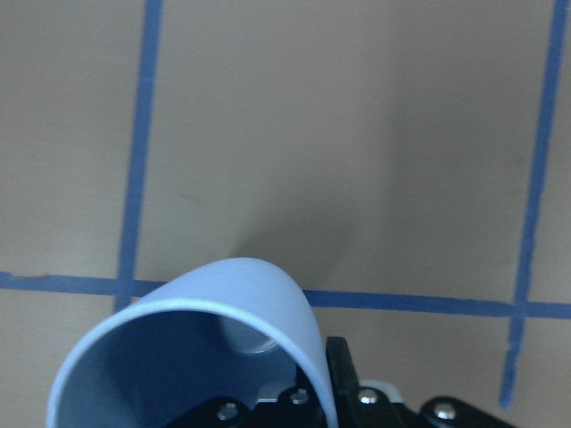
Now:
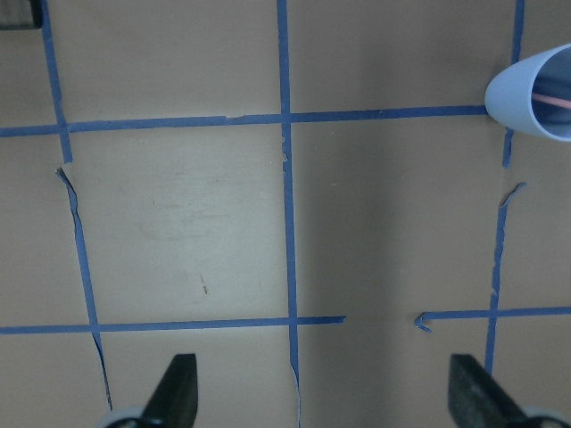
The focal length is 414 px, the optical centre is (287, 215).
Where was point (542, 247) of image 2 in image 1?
out of view
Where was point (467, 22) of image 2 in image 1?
[453, 164]
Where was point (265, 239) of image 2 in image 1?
out of view
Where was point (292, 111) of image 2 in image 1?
[139, 276]
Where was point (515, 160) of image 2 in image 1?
[524, 397]
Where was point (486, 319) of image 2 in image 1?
out of view
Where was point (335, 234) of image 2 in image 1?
out of view
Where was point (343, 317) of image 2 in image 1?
out of view
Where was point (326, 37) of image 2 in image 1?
[214, 158]
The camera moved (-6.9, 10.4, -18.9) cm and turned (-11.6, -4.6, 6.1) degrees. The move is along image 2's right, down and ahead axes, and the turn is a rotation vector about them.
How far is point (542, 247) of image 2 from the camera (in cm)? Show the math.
Match in image 1: out of view, so can't triangulate
Estimated depth: about 47.5 cm
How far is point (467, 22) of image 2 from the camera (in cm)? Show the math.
Match in image 1: (453, 164)
Lens distortion: small
Without the rotation = (453, 164) rotated by (11.6, 4.6, -6.1) degrees = (491, 51)
Disparity in y = 51 - 22 = 29 px
Pixels from centre = 51 - 215 = -164 px
Depth = (focal length * move down - pixels from centre * move ahead) / disparity = (414 * 10.4 - (-164) * (-18.9)) / 29 = (4305.6 - 3099.6) / 29 = 1206 / 29 = 41.6 cm
